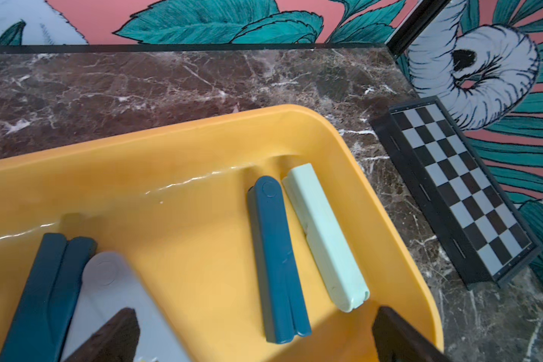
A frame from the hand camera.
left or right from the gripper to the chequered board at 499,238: Right.
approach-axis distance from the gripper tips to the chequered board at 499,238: 19.7cm.
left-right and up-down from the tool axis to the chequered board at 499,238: 31.7cm to the right; 12.9cm down.
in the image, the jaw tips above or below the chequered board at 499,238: Below.
